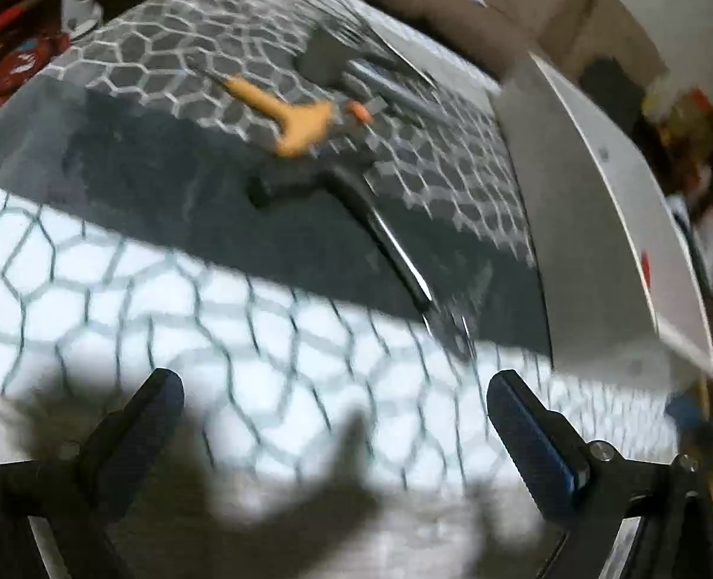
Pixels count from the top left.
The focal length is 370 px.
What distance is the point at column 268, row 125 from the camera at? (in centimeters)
I'd say 22.8 centimeters.
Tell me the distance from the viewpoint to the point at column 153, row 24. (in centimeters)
Approximately 21.8 centimeters.
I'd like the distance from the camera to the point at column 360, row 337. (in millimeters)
Its depth is about 197 millimeters.
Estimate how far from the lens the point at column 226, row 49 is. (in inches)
Somewhere near 9.6 inches.
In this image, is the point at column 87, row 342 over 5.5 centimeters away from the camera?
yes
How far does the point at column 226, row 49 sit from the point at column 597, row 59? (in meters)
They're about 1.625 meters apart.
